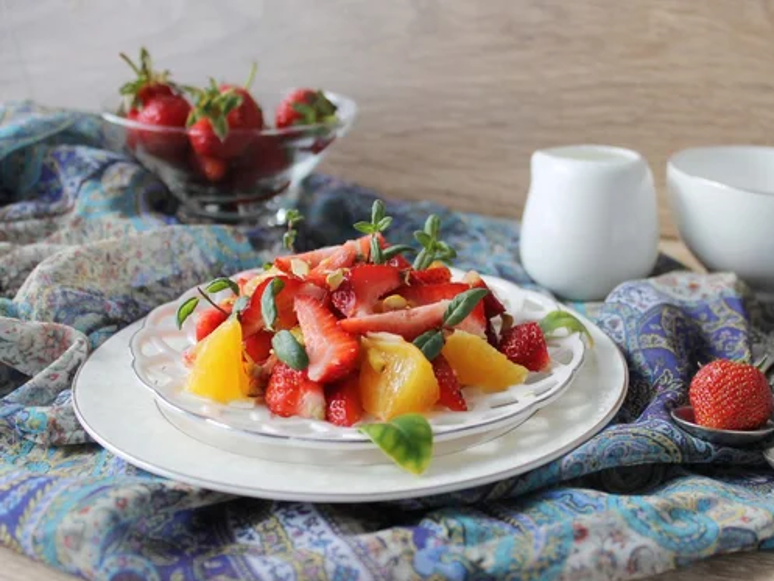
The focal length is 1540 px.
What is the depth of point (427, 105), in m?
1.00
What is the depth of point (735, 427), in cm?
66.0
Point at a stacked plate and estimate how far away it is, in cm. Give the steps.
Position in the image: (323, 449)
Endpoints: (84, 421), (617, 407)
Apparent span = sqrt((617 - 84)^2 + (421 - 407)^2) = 533 px
Actual span ≈ 22.2 cm
Depth = focal length * actual span / apparent span = 1540 * 22.2 / 533 = 64.1 cm
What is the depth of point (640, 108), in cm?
93.9
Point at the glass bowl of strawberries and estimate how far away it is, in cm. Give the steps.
Position in the image: (223, 140)
Endpoints: (105, 125), (323, 153)
Apparent span = sqrt((323 - 105)^2 + (153 - 125)^2) = 220 px
Actual span ≈ 12.6 cm
Depth = focal length * actual span / apparent span = 1540 * 12.6 / 220 = 88.2 cm
